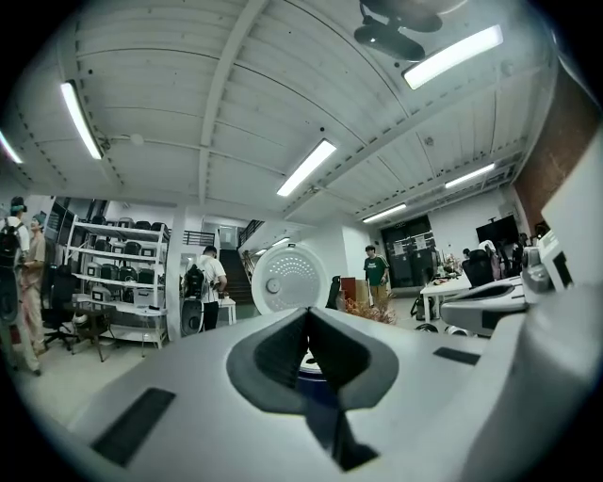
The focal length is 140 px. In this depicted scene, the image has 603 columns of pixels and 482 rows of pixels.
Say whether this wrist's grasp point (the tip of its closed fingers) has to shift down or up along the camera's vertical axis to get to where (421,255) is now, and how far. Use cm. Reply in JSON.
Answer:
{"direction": "down", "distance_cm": 48.6}

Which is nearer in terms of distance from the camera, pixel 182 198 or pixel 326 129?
pixel 326 129

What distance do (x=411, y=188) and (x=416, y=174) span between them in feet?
1.853

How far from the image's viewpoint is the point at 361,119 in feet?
4.582

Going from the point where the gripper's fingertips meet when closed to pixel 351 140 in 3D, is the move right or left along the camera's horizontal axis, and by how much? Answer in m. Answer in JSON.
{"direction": "right", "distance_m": 0.655}

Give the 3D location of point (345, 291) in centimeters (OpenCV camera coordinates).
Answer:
(98.4, 128.4, 330.3)

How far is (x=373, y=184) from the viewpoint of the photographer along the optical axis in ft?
9.081

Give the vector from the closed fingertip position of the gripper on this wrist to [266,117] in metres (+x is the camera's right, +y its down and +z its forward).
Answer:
(-0.465, -1.487, 1.222)

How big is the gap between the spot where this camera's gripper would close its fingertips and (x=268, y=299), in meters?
0.313

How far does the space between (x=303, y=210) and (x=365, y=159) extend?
210.9 cm

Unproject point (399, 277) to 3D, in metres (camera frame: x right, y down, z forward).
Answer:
(3.319, 1.339, 4.365)

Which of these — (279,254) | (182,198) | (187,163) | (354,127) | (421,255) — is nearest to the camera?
(279,254)

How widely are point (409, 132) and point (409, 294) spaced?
15.231 feet

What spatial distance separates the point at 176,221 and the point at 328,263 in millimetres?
3747

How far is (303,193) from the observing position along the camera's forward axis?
2.995m

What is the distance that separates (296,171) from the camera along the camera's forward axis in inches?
69.58

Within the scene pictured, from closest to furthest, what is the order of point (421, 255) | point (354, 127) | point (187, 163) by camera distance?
point (354, 127) < point (187, 163) < point (421, 255)

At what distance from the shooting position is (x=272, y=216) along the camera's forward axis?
3596 mm

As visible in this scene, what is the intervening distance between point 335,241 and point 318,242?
0.638 metres

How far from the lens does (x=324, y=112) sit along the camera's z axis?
1.330 meters

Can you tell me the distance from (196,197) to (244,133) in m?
1.918

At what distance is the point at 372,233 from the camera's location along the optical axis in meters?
4.646

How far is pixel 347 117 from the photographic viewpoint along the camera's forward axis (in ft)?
4.545

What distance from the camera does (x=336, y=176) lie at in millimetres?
2287

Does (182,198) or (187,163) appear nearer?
(187,163)

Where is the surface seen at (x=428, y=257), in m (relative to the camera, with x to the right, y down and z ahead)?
(3.944, 0.589, 3.710)

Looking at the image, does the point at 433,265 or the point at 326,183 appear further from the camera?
the point at 326,183
